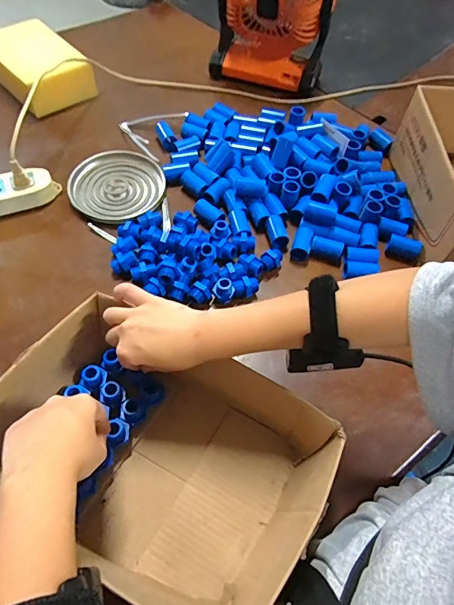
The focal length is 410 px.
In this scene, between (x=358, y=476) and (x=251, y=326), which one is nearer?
(x=251, y=326)

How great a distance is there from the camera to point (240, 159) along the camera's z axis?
68.5 centimetres

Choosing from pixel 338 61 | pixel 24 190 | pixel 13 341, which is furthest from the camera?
pixel 338 61

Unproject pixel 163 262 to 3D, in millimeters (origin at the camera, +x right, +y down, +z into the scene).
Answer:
(-81, -50, 529)

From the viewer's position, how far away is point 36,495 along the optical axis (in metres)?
0.243

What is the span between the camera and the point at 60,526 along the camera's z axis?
232 mm

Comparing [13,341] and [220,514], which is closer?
[220,514]

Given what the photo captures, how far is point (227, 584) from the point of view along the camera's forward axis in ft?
1.191

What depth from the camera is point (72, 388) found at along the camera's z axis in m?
0.435

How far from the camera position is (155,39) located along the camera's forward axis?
916mm

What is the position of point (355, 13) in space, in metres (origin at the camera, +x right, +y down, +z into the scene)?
(0.316, -0.708, 1.042)

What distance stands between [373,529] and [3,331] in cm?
45.5

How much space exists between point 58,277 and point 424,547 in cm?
50.5

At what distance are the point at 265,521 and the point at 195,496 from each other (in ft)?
0.242

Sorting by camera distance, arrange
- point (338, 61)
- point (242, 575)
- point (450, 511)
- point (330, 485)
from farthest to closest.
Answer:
1. point (338, 61)
2. point (242, 575)
3. point (330, 485)
4. point (450, 511)

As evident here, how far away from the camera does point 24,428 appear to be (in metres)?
0.303

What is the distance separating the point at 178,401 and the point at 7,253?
12.95 inches

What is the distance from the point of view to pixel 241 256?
577 millimetres

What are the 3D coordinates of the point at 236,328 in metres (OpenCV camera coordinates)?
(0.008, 0.023, 0.353)

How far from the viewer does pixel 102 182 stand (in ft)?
2.133

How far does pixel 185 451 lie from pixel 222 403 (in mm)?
66

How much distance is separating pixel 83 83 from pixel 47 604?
778 millimetres
